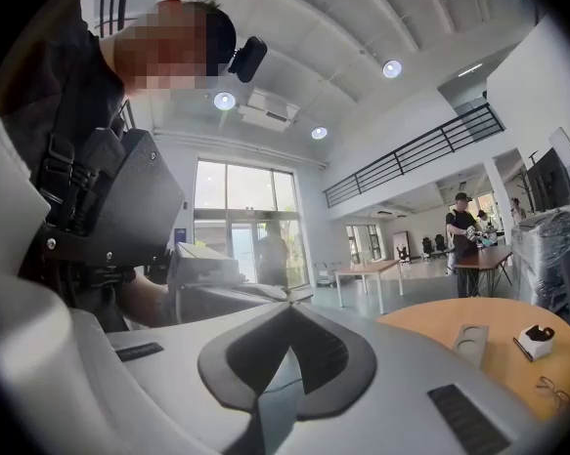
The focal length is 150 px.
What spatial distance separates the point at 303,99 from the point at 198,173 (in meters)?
4.648

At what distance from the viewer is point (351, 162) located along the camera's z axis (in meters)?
5.424

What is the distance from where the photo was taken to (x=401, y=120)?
348.2 cm

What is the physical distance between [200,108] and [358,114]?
6077 mm

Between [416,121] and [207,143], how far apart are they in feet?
22.932

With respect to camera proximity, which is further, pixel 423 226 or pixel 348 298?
pixel 423 226

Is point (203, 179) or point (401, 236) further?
point (401, 236)

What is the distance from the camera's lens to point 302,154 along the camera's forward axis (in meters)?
6.139

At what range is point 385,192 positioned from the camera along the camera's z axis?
427.5cm

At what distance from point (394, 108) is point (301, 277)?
7.334 metres

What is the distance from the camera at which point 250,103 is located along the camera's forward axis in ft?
12.344

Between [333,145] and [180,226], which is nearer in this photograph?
[180,226]

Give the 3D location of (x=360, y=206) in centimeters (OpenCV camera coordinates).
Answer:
(284.6, -80.0, 515.4)

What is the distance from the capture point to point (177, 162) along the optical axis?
402.0cm

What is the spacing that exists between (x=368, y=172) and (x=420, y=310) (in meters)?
5.348

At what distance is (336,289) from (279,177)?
5027 millimetres

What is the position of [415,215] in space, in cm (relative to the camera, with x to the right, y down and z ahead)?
(756.4, -70.9, 681.5)

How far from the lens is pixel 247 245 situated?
4.992 metres

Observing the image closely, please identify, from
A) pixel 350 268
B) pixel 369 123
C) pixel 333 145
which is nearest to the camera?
pixel 350 268

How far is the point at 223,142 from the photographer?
4540mm

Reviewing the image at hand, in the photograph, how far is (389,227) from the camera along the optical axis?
26.865 ft

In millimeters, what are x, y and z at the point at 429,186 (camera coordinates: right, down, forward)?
(4718, -1338, 3493)

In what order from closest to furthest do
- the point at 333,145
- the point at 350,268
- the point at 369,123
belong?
1. the point at 350,268
2. the point at 369,123
3. the point at 333,145
